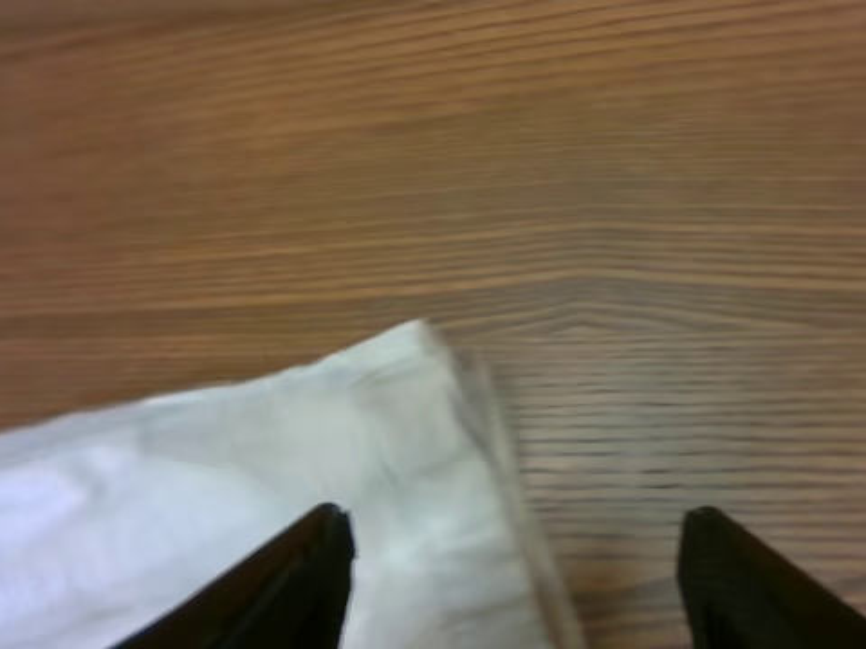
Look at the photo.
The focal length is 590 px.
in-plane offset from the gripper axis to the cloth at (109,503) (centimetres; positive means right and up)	-15, -8
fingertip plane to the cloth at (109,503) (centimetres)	9
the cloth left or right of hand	left
